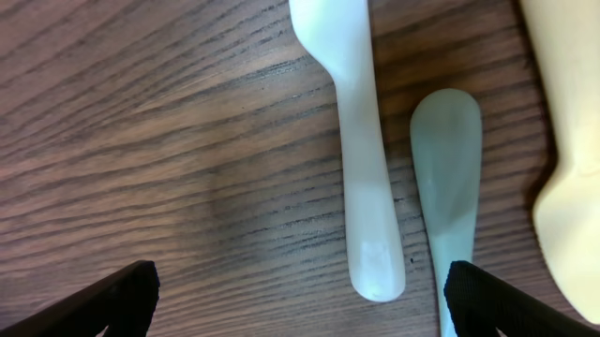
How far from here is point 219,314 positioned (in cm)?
15.4

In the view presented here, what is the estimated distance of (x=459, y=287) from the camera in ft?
0.287

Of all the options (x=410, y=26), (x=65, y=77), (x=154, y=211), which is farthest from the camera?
(x=154, y=211)

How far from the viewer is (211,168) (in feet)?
0.395

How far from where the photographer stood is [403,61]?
96mm

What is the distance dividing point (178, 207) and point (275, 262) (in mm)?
49

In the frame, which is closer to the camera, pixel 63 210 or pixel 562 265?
pixel 562 265

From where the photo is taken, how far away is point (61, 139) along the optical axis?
124mm

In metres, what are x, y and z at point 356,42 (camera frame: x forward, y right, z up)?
(0.093, 0.018, 0.038)

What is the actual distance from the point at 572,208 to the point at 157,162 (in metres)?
0.153

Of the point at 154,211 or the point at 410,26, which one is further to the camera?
the point at 154,211

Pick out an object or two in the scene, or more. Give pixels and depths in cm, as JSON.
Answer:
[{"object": "pale blue knife", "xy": [448, 188], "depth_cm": 10.7}, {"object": "white knife", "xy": [364, 140], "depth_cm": 10.7}, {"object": "yellow knife", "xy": [562, 140], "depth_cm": 9.7}]

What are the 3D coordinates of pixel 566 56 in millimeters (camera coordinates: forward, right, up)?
(87, 78, 32)

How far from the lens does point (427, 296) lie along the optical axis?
0.436 feet

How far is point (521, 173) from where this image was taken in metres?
0.105

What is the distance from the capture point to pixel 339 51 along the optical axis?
9.5 cm

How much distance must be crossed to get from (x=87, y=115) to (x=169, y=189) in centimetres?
4.2

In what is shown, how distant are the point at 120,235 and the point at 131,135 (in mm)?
53
